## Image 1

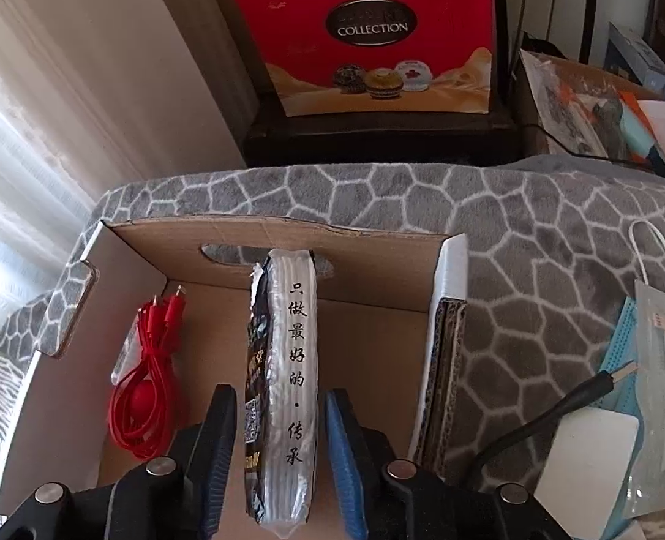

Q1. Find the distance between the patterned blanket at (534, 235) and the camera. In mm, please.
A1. 189

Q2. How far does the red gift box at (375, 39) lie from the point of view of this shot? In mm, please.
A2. 431

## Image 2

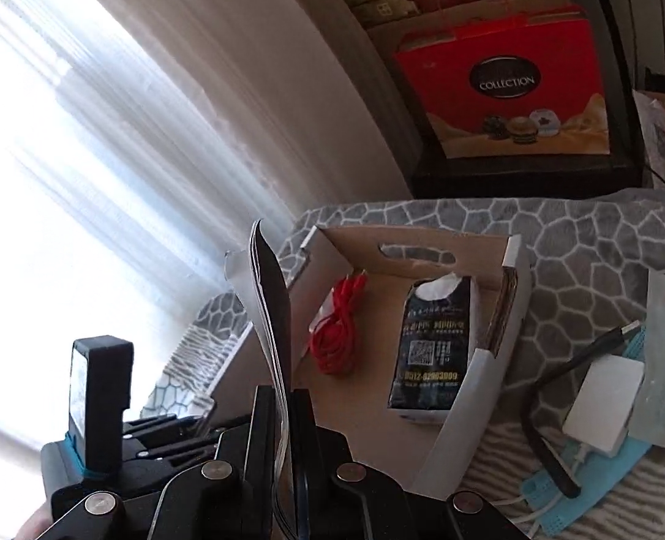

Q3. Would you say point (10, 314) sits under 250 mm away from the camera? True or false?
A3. False.

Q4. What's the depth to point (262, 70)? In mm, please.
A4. 441

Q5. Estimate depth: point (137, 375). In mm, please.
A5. 528

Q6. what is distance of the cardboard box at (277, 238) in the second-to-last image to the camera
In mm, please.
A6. 154

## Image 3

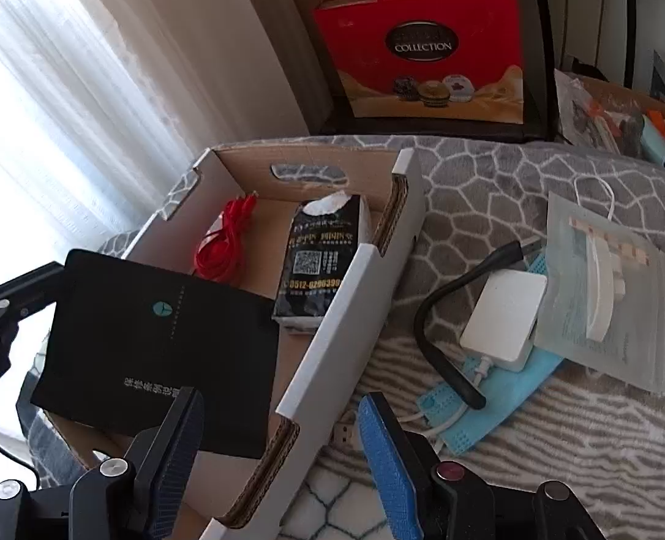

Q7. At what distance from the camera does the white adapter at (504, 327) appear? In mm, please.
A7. 186

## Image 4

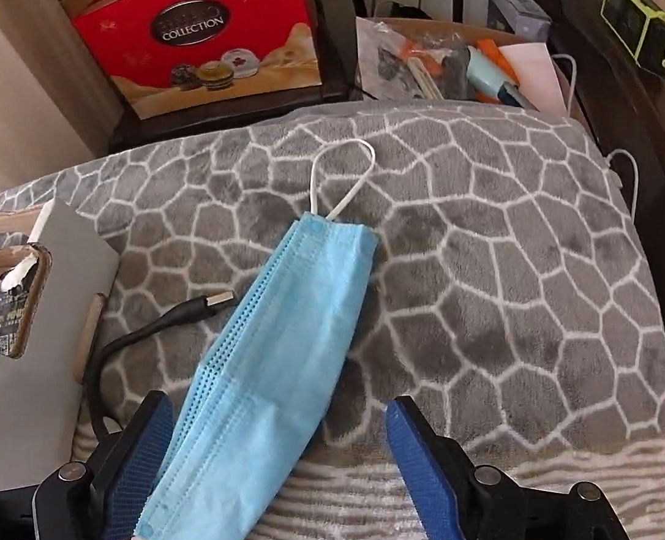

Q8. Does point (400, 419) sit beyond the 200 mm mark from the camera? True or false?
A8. False.

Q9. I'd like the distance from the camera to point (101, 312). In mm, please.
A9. 180

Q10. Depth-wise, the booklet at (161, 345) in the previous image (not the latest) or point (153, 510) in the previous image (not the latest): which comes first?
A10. point (153, 510) in the previous image (not the latest)

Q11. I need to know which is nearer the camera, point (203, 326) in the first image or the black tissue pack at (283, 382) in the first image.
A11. black tissue pack at (283, 382) in the first image

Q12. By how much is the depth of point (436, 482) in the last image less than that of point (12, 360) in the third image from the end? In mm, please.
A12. 305

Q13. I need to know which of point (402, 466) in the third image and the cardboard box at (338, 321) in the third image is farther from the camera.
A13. cardboard box at (338, 321) in the third image

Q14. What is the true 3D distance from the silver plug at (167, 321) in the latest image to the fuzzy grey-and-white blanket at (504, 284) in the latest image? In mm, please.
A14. 163

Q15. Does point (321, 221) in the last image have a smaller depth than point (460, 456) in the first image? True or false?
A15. False.

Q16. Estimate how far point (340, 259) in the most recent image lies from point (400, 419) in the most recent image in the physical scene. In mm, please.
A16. 78

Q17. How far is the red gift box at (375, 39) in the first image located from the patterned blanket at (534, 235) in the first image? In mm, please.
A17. 376

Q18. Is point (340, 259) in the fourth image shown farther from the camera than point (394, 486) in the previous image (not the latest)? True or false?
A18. True.

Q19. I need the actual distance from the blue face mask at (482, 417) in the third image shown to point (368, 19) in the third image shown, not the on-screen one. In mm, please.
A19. 567

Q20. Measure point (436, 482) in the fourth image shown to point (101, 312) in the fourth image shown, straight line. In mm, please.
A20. 188

